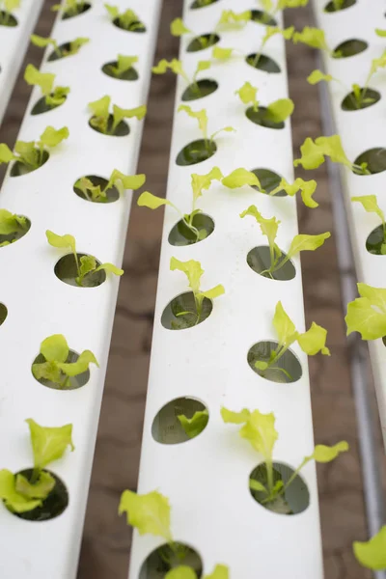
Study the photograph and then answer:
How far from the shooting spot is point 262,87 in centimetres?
88

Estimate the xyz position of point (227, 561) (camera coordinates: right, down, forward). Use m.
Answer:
(0.03, 0.21, 0.48)

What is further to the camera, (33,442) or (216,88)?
(216,88)

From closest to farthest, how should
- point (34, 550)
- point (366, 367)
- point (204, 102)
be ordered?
1. point (34, 550)
2. point (366, 367)
3. point (204, 102)

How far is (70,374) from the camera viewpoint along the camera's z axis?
22.2 inches

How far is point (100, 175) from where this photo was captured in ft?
2.53

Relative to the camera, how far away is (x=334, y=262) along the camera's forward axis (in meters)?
0.82

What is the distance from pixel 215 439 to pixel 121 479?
6.1 inches

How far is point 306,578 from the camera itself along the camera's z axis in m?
0.48

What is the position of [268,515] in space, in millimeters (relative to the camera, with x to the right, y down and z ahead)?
(63, 187, 506)

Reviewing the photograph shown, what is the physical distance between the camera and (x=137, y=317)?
777mm

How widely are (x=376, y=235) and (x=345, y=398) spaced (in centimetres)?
19

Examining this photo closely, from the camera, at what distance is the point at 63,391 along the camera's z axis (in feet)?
1.90

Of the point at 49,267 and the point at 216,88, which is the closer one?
the point at 49,267

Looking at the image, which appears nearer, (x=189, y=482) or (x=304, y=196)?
(x=189, y=482)

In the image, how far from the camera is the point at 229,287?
66 cm

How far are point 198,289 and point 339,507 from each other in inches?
10.4

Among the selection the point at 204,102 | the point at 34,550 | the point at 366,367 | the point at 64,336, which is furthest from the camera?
the point at 204,102

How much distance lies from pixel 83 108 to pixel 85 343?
38cm

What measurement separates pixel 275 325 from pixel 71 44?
2.00 feet

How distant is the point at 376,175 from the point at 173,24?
0.42 m

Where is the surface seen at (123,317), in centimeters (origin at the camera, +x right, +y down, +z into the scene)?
(-9, 4, 78)

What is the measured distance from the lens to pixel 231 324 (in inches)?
24.6
